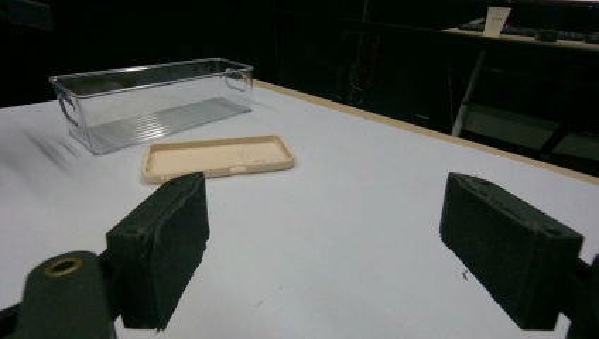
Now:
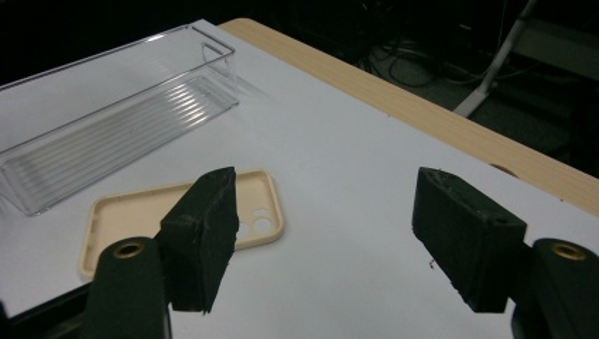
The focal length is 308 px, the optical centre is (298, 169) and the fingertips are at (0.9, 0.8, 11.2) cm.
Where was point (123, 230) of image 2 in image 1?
[170, 165]
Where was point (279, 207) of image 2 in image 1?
[290, 150]
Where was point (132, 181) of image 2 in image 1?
[175, 141]
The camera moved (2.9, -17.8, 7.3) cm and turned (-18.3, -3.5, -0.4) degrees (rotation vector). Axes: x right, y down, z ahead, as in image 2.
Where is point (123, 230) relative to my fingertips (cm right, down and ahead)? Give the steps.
Same point in image 1: (170, 165)
Lens distortion: small
Without the rotation = (170, 165) rotated by (18.3, 3.5, 0.4) degrees = (185, 63)
Shift in y = 63 - 230 = -167 px
Pixels from centre = 63 - 169 = -106 px
Depth = (focal length * move down - pixels from centre * move ahead) / shift = (308 * (-17.8) - (-106) * 7.3) / (-167) = (-5482.4 - (-773.8)) / (-167) = -4708.6 / (-167) = 28.2 cm
Right of the camera = (x - centre x) * depth / focal length = (123 - 298) * 28.2 / 308 = -16.0 cm
Down from the camera = (y - centre y) * depth / focal length = (230 - 169) * 28.2 / 308 = 5.6 cm
From the fingertips = (right, down, depth) - fingertips = (-16.0, 5.6, 28.2) - (0.9, 0.8, 11.2) = (-16.9, 4.8, 17.0) cm
If I closed now, would that point be between the fingertips? no
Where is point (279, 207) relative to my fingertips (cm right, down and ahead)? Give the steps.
Same point in image 1: (290, 150)
Lens distortion: small
Without the rotation = (290, 150) rotated by (18.3, 3.5, 0.4) degrees = (310, 46)
Shift in y = 46 - 207 = -161 px
Pixels from centre = 46 - 169 = -123 px
Depth = (focal length * move down - pixels from centre * move ahead) / shift = (308 * (-17.8) - (-123) * 7.3) / (-161) = (-5482.4 - (-897.9)) / (-161) = -4584.5 / (-161) = 28.5 cm
Right of the camera = (x - centre x) * depth / focal length = (279 - 298) * 28.5 / 308 = -1.8 cm
Down from the camera = (y - centre y) * depth / focal length = (207 - 169) * 28.5 / 308 = 3.5 cm
From the fingertips = (right, down, depth) - fingertips = (-1.8, 3.5, 28.5) - (0.9, 0.8, 11.2) = (-2.7, 2.7, 17.3) cm
If I closed now, would that point be between the fingertips? no
